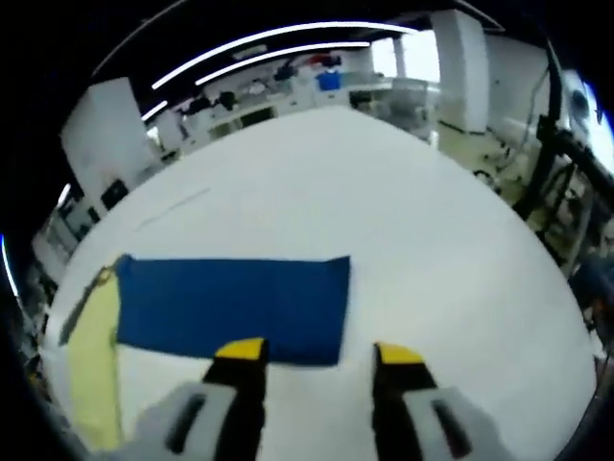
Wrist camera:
Comparing the blue sleeve at x=231, y=302 with the surface at x=214, y=254, the object at greater depth is the surface at x=214, y=254.
As the crow flies, the blue sleeve at x=231, y=302 to the surface at x=176, y=142 is 254 centimetres.
The surface at x=284, y=300 has a depth from the camera of 17 centimetres.
From the viewpoint of this photo, the surface at x=248, y=181 is 36 centimetres away.
The z-distance from the camera to the surface at x=238, y=230 is 26 centimetres.
